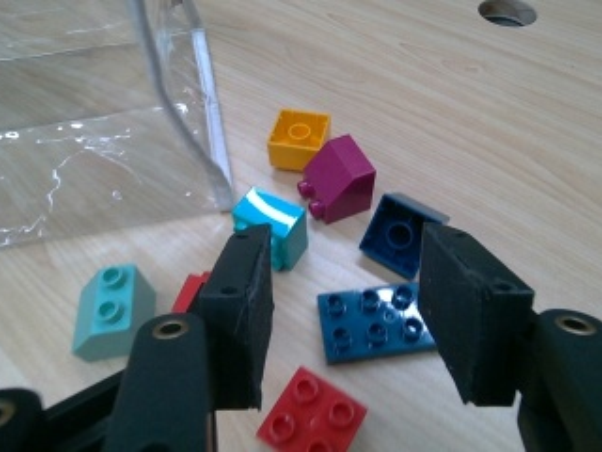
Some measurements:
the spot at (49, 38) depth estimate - 35.3 cm
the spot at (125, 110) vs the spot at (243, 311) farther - the spot at (125, 110)
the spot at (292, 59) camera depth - 32.3 cm
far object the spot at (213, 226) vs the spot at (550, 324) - the spot at (213, 226)
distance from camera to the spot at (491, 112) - 27.8 cm
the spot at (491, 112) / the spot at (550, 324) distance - 24.9 cm
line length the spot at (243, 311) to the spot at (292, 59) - 29.1 cm
